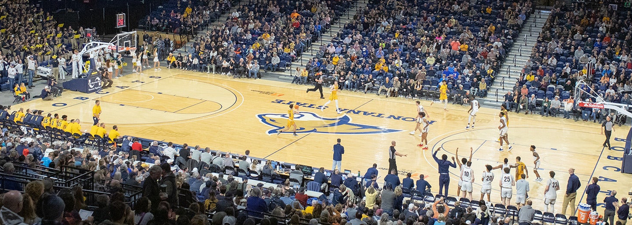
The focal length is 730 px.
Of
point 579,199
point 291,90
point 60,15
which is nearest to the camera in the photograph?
point 579,199

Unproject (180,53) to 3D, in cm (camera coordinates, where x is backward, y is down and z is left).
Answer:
(-4451, -362, 825)

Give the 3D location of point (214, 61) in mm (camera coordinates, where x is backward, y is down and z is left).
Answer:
(-41106, -2881, 5727)

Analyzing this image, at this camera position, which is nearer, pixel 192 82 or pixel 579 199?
pixel 579 199

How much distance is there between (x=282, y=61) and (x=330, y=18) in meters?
5.45

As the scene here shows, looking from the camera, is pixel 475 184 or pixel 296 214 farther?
pixel 475 184

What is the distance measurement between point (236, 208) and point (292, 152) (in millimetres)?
13268

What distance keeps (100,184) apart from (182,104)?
66.3 feet

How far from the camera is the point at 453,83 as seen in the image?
35.7 m

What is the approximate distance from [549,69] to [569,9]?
7.45 metres

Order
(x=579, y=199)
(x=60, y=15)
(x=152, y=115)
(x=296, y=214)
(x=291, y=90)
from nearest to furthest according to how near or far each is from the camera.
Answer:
1. (x=296, y=214)
2. (x=579, y=199)
3. (x=152, y=115)
4. (x=291, y=90)
5. (x=60, y=15)

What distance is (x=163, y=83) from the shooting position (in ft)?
124

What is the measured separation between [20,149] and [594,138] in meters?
21.1

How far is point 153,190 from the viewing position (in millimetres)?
10650

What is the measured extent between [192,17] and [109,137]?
2416cm

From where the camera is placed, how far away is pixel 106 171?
16950mm

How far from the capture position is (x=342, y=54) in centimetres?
4030

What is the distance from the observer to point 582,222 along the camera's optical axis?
726 inches

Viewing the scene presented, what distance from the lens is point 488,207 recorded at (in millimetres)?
19380

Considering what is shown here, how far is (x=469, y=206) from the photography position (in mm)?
16423

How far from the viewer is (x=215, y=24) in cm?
4754

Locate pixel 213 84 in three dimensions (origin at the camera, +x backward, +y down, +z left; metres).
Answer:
(-38.09, -1.45, 5.33)

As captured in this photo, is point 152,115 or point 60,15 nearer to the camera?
point 152,115
